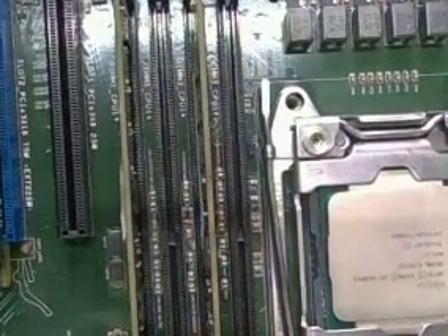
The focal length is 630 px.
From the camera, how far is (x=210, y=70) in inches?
7.54

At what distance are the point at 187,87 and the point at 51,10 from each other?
1.78 inches

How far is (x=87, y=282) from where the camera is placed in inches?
7.30

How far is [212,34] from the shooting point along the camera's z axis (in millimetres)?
192

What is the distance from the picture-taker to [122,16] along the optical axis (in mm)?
180

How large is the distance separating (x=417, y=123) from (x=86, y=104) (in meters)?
0.10

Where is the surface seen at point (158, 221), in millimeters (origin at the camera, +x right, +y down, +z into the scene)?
(-20, 16, 186)

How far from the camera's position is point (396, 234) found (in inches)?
7.30

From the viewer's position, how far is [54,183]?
18.2 centimetres

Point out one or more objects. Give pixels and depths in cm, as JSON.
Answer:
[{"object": "square silver processor", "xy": [404, 249], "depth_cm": 18.5}]

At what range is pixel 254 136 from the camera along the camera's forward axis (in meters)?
0.19

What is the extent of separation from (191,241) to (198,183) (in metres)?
0.02

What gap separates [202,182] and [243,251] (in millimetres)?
24

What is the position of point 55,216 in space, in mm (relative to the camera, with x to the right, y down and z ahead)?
(-49, 14, 182)

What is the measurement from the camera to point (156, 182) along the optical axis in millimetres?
187
